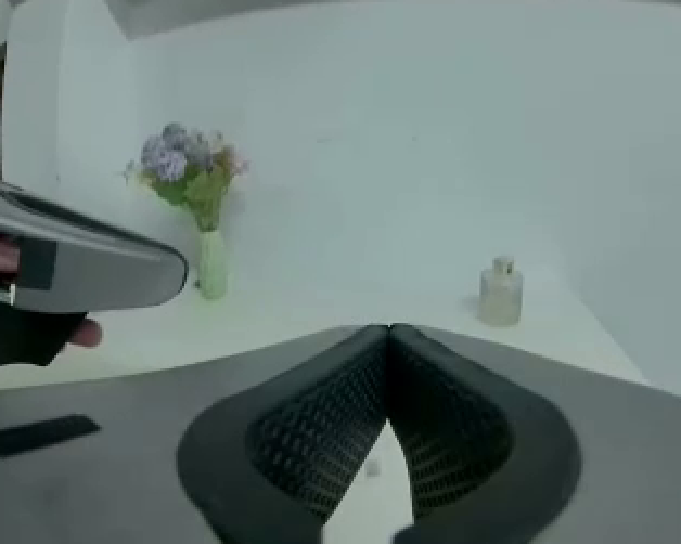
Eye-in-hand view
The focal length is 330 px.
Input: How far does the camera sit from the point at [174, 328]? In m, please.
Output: The point at [174, 328] has a depth from the camera of 0.537 m.
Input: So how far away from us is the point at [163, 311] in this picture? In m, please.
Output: Seen from the camera, the point at [163, 311] lies at a depth of 0.586 m.
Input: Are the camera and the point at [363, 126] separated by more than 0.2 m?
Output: Yes.
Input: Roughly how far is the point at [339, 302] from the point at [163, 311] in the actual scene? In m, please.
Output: Straight-line distance, the point at [339, 302] to the point at [163, 311]: 0.316 m.
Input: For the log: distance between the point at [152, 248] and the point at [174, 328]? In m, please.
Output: The point at [174, 328] lies at a distance from the point at [152, 248] of about 0.452 m.
